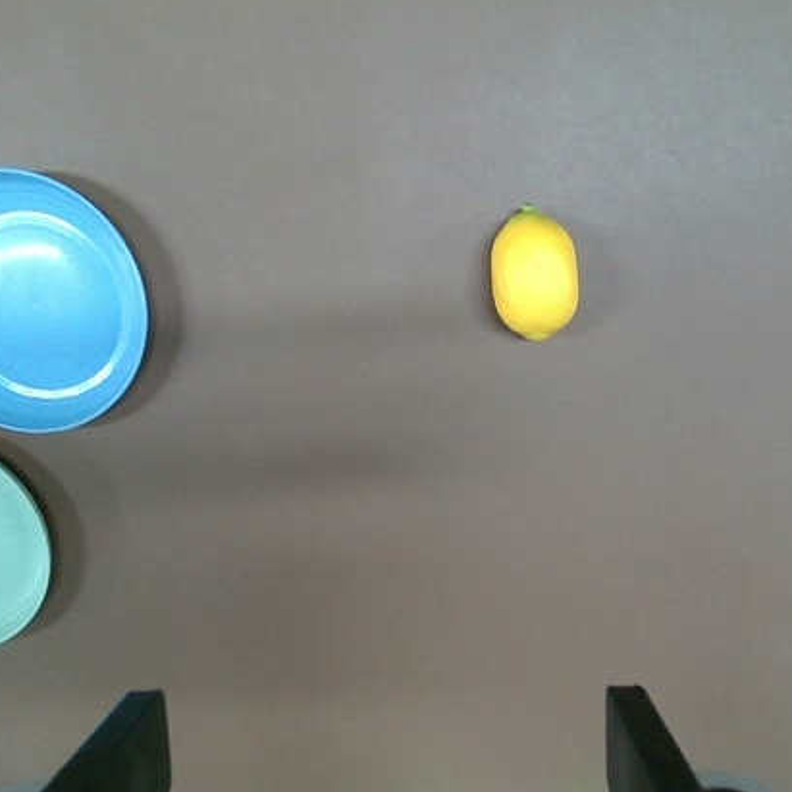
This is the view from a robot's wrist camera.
* **the lemon from gripper fingertips:** 0.370 metres
